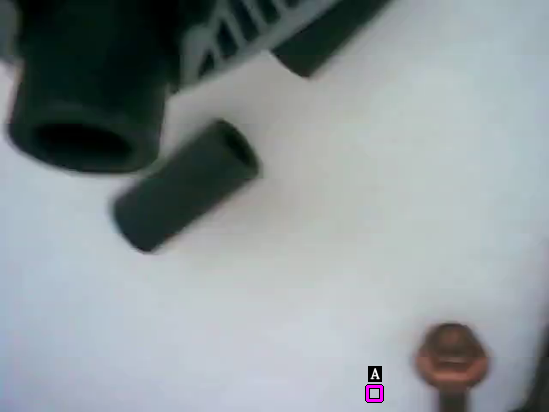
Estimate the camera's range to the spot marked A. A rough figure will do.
about 18 centimetres
